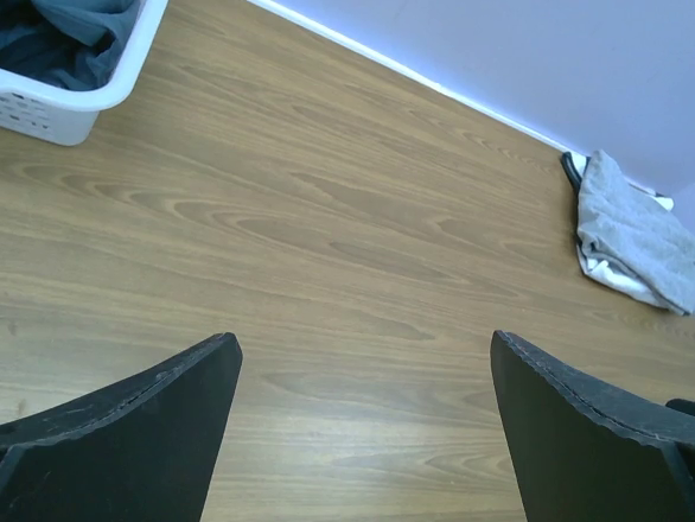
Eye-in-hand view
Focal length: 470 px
If a grasp were aimed at the exact centre of this view, on which side of the navy cloth at <64, 44> would the gripper close, right or left?
Right.
Which side of the image, right or left, is farther from the basket at <38, 109>?
Right.
